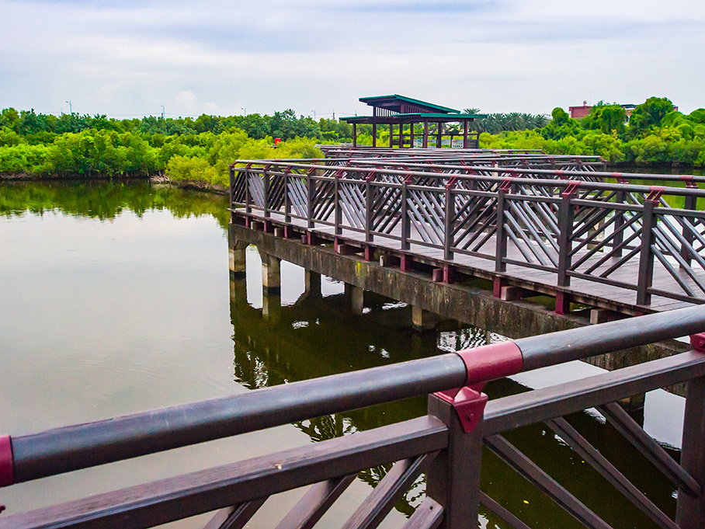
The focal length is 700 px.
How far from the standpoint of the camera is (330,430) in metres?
8.41

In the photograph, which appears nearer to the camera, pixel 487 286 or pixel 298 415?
pixel 298 415

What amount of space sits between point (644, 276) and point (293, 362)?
19.8ft

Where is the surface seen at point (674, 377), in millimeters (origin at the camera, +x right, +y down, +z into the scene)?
(961, 338, 2106)

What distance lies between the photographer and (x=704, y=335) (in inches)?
87.4

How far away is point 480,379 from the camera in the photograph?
160 centimetres

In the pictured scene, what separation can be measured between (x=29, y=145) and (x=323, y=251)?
2251 inches

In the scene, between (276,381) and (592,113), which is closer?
(276,381)

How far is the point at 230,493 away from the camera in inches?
55.4

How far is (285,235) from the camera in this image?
12490 millimetres

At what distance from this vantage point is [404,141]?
40278mm

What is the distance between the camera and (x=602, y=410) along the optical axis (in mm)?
2008

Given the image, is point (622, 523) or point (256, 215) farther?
point (256, 215)

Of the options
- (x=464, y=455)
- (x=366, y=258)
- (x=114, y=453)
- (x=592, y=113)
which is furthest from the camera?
(x=592, y=113)

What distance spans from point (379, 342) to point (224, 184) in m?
31.6

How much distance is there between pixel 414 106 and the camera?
99.5ft

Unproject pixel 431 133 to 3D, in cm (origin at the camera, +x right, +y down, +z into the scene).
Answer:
(436, -726, 3888)

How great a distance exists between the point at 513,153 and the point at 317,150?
22028mm

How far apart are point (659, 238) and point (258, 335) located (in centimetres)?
750

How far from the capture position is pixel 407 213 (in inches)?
355

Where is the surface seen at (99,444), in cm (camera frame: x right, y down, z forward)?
(-45, 32, 125)

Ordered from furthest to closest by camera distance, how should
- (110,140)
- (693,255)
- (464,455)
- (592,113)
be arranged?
(592,113) → (110,140) → (693,255) → (464,455)

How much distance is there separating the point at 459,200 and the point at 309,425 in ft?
17.5
